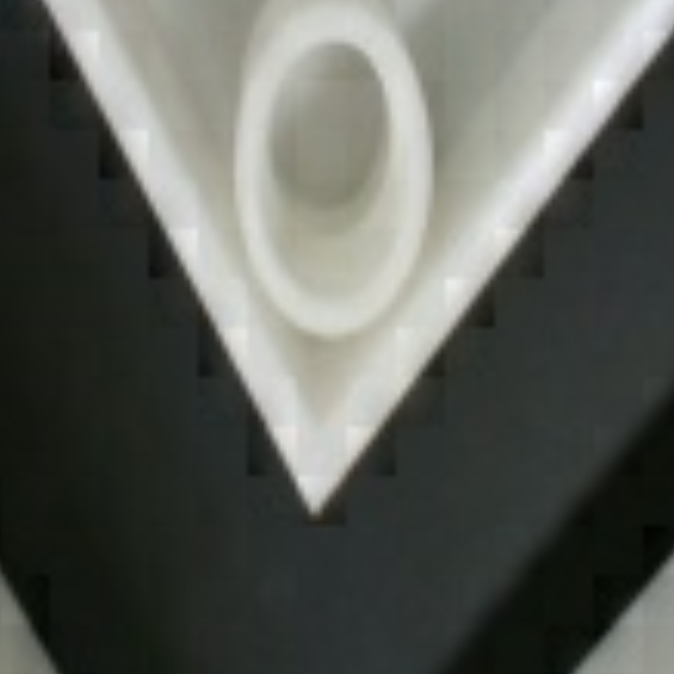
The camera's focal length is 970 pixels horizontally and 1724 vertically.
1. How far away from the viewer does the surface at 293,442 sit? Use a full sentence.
The camera is separated from the surface at 293,442 by 162 mm.
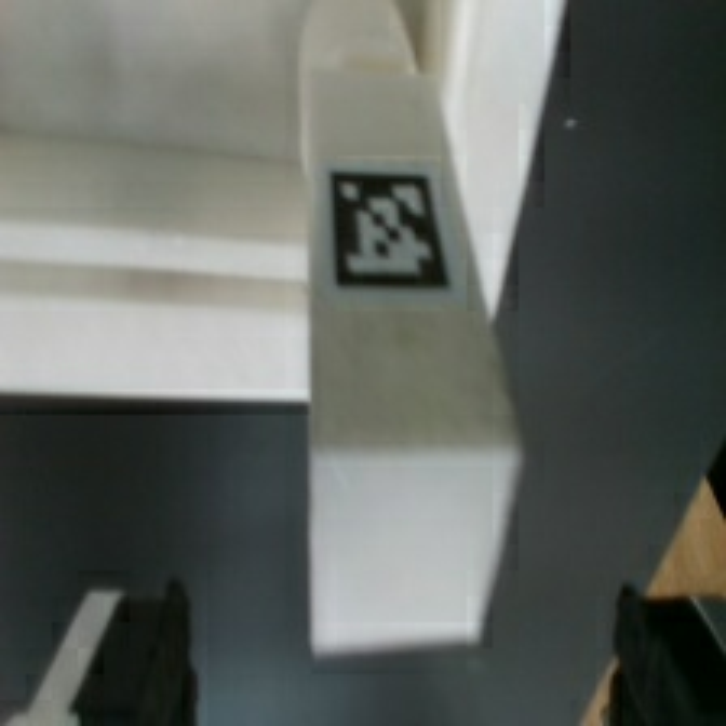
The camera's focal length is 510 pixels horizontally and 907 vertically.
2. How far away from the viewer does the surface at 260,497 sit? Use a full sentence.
The camera is separated from the surface at 260,497 by 223 mm.
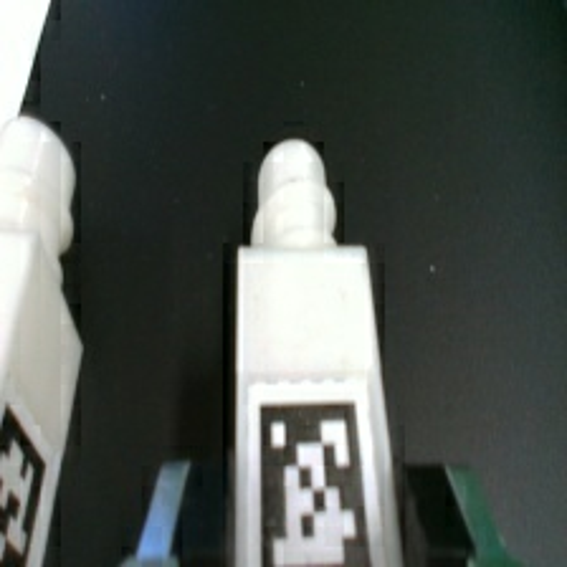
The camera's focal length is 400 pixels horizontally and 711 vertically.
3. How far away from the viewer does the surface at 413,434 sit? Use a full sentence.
The camera is separated from the surface at 413,434 by 112 mm.
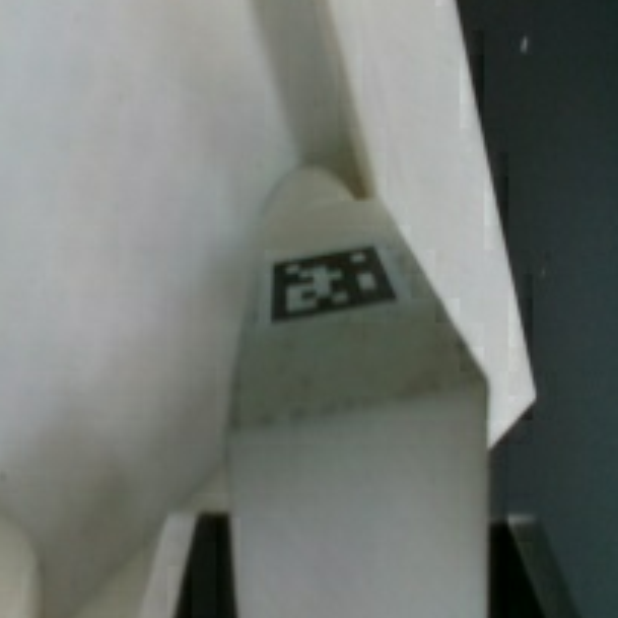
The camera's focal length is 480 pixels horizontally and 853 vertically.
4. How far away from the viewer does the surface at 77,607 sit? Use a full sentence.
The camera is separated from the surface at 77,607 by 156 mm.
